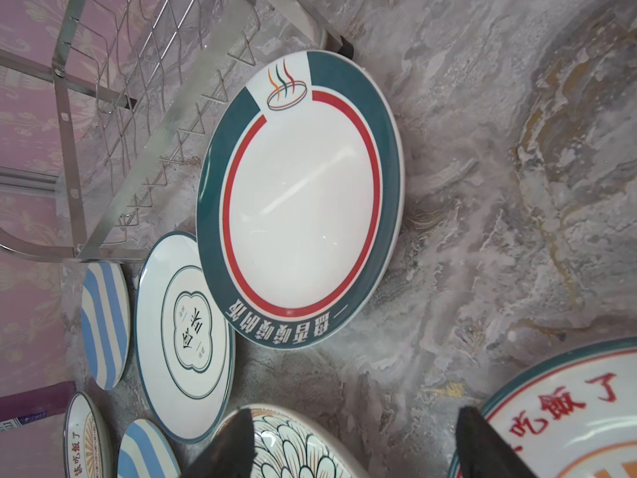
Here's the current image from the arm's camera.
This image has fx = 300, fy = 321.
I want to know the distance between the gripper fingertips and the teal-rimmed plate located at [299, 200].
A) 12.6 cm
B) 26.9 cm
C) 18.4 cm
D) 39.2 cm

C

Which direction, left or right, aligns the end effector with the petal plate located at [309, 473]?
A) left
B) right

A

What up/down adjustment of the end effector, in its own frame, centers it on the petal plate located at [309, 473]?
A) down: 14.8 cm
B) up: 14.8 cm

A

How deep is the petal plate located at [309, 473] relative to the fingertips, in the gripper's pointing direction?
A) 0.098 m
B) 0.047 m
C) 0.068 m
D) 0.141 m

C

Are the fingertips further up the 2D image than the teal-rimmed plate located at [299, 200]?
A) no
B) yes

A

